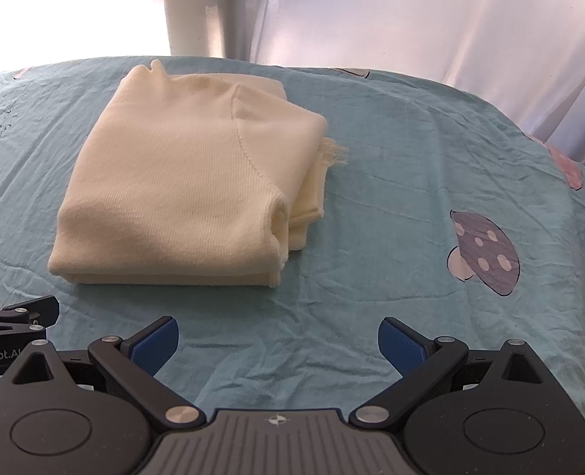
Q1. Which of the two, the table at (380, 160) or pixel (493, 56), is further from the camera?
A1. pixel (493, 56)

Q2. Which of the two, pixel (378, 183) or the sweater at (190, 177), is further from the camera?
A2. pixel (378, 183)

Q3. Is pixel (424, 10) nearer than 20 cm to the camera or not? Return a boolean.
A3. false

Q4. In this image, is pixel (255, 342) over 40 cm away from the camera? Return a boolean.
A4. false

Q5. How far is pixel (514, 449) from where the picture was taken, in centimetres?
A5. 3.6 cm

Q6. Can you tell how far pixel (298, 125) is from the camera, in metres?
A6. 0.279 m

